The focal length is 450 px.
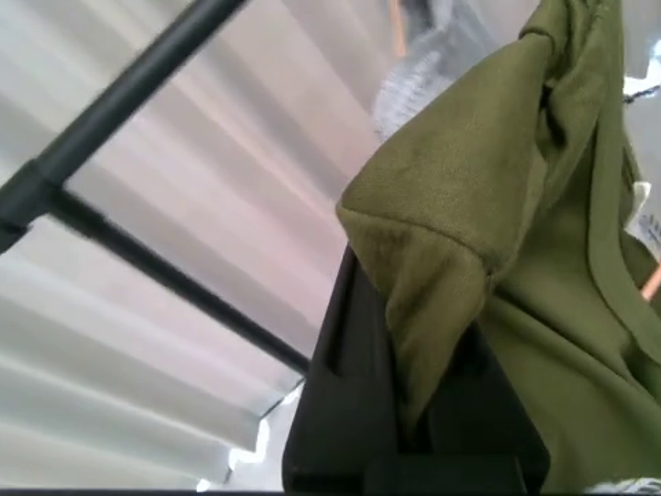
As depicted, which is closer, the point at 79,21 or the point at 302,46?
the point at 79,21

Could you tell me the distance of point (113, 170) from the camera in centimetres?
105.8

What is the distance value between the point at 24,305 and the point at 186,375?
50.5 centimetres

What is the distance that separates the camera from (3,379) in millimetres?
1116

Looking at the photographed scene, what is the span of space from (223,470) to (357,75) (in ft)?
4.527

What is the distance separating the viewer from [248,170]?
116.6cm

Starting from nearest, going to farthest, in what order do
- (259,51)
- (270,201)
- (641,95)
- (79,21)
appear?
(79,21), (259,51), (270,201), (641,95)

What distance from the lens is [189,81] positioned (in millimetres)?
1016

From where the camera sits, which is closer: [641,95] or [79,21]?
[79,21]

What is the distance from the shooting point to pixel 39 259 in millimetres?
1051

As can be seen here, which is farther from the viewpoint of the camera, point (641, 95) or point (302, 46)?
point (641, 95)

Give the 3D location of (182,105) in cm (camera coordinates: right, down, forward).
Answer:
(-33.9, -32.8, 103.9)

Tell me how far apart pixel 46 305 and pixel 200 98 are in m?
0.633

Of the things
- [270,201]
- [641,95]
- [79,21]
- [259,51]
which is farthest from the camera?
[641,95]

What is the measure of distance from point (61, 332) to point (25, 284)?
165mm

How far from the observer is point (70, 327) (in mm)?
1175

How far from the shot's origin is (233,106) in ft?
3.528

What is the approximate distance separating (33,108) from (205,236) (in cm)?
47.6

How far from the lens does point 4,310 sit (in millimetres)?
1069

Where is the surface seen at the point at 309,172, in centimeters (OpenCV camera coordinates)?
(-5.6, -20.4, 122.1)

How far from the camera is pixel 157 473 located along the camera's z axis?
144.6cm

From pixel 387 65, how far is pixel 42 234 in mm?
923

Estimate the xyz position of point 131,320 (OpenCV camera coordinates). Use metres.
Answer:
(-0.539, 0.197, 1.232)
